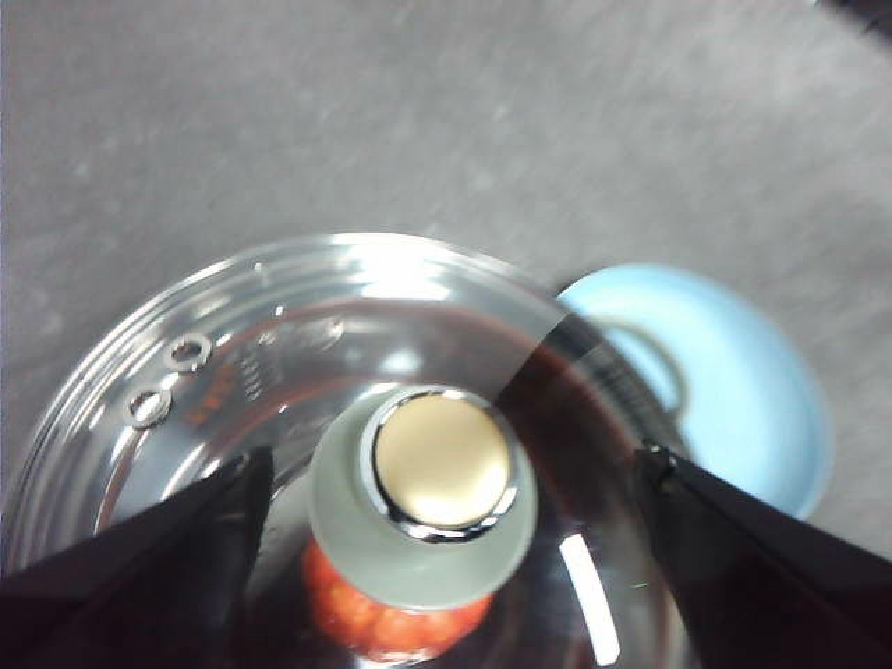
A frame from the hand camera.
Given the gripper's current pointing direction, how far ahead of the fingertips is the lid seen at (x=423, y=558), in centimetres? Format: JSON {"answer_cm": 4}
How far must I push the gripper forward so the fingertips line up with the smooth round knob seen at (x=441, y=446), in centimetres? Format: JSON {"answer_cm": 4}
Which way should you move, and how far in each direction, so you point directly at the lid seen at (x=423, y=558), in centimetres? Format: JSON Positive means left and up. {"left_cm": 1, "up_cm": -6}
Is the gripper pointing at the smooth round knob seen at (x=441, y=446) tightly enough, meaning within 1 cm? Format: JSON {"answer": false}
